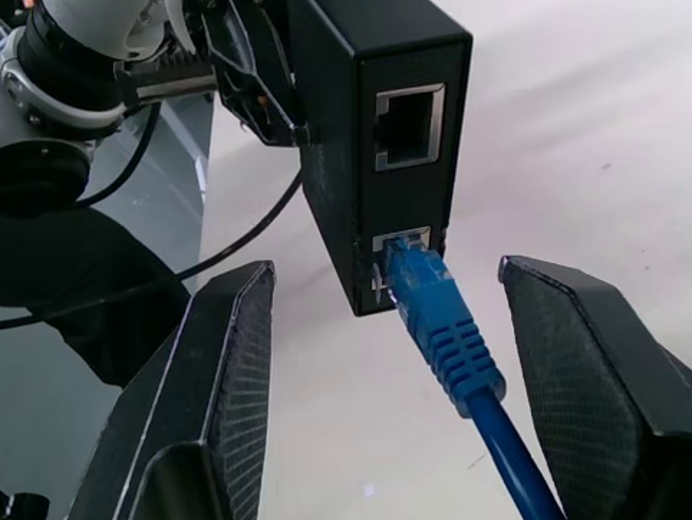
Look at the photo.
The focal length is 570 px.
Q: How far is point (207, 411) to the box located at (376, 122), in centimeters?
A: around 5.9 centimeters
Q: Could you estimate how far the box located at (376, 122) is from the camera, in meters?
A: around 0.099 meters
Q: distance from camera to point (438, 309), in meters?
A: around 0.094 meters
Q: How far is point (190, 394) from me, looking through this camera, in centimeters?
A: around 6.3 centimeters
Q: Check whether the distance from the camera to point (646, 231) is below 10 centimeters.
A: no
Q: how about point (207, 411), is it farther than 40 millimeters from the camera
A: yes
